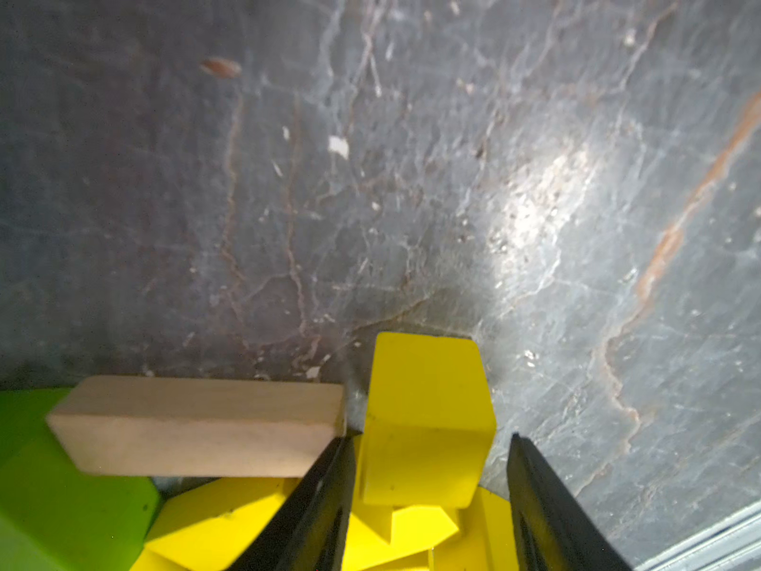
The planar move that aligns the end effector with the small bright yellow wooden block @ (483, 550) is 20 millimetres right and 49 millimetres down.
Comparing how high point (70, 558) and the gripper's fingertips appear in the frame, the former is lower.
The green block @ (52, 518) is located 101 millimetres from the end effector's fingertips.
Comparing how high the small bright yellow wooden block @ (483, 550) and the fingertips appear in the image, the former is lower.
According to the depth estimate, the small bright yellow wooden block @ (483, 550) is 117 millimetres from the camera.
